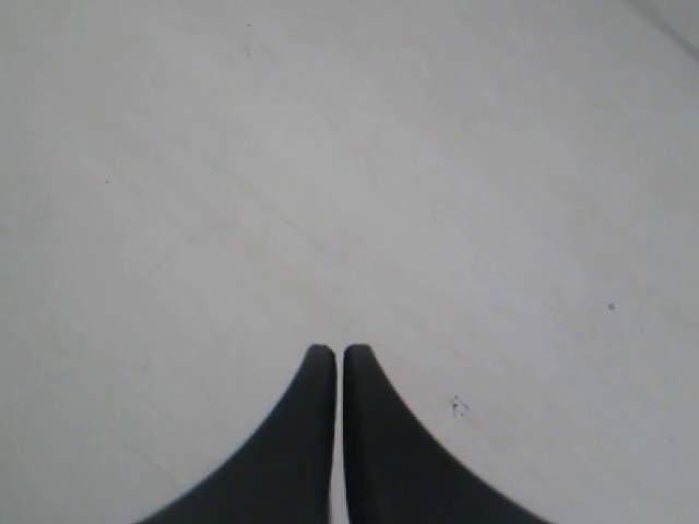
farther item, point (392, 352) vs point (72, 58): Point (72, 58)
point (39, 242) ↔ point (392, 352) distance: 23.7 cm
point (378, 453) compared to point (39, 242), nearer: Point (378, 453)
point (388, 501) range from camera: 6.3 cm
